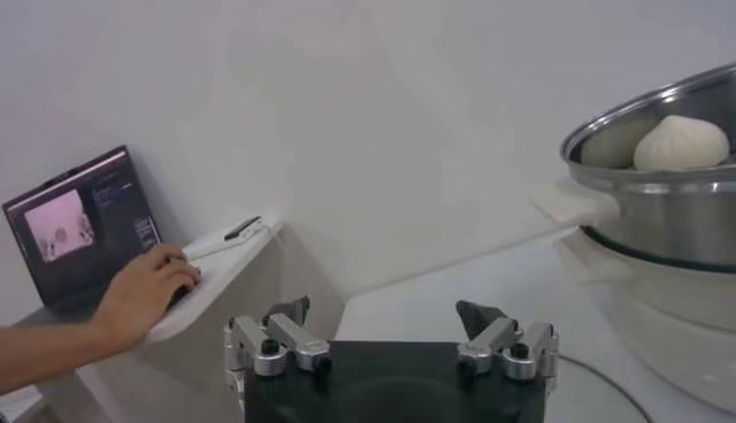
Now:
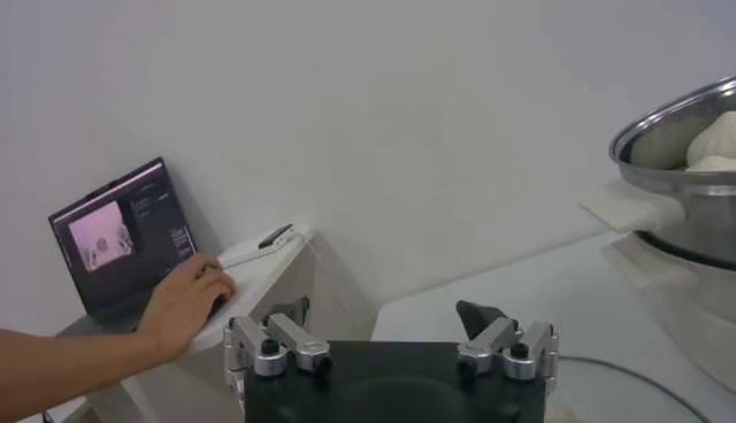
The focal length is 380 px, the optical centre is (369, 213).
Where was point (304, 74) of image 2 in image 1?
[273, 65]
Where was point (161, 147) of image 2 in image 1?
[125, 135]
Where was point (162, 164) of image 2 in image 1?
[126, 153]
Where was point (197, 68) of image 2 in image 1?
[163, 55]
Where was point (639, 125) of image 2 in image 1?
[590, 127]
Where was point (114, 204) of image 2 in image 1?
[74, 192]
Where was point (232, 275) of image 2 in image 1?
[197, 266]
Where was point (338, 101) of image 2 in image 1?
[307, 94]
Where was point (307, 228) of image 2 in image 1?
[275, 220]
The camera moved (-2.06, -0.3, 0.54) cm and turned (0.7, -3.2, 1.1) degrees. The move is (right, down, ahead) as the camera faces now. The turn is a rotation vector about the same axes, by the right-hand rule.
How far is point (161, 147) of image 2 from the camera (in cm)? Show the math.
Same point in image 1: (125, 135)
Lens distortion: small
Corrected for the turn = (125, 135) rotated by (-0.7, 3.2, -1.1) degrees = (153, 147)
Parallax in x = 153 - 161 = -8 px, too small to triangulate
Depth: about 75.0 cm
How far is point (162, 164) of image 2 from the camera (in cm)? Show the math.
Same point in image 1: (126, 153)
Lens distortion: small
Corrected for the turn = (126, 153) rotated by (-0.7, 3.2, -1.1) degrees = (154, 164)
Parallax in x = 154 - 162 = -8 px, too small to triangulate
Depth: about 74.3 cm
